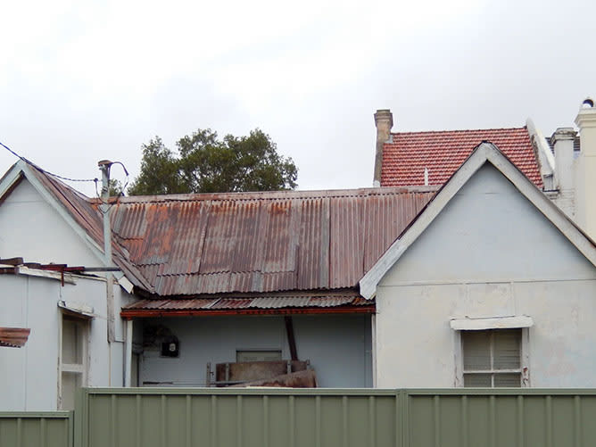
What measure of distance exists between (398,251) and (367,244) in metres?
2.94

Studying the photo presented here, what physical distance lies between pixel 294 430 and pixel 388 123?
21348 millimetres

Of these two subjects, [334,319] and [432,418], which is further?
[334,319]

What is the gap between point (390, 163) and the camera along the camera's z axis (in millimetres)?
27444

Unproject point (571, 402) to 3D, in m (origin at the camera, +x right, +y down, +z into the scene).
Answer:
(2.38, 1.56, 8.31)

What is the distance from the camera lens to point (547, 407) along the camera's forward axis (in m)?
8.29

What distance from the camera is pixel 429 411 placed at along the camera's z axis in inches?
329

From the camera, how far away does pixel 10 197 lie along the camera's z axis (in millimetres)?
14903

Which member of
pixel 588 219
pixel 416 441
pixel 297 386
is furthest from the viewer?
pixel 588 219

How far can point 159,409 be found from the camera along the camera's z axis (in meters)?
8.50

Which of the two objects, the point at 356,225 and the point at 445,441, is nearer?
the point at 445,441

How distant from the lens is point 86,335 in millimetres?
13469

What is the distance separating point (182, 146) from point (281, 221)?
951 inches

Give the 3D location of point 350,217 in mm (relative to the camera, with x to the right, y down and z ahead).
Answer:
(921, -110, 16795)

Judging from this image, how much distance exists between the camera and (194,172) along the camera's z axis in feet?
129

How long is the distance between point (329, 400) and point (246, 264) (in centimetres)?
762

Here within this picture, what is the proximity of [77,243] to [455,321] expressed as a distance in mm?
5842

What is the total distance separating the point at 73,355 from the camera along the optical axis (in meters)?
13.3

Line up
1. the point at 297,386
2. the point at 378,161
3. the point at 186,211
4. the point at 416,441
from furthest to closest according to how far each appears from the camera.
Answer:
the point at 378,161 > the point at 186,211 > the point at 297,386 > the point at 416,441

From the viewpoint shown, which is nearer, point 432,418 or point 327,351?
point 432,418

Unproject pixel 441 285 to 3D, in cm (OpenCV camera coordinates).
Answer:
(201, 86, 1336)

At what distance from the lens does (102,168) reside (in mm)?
14470

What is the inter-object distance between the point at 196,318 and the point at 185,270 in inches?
34.3
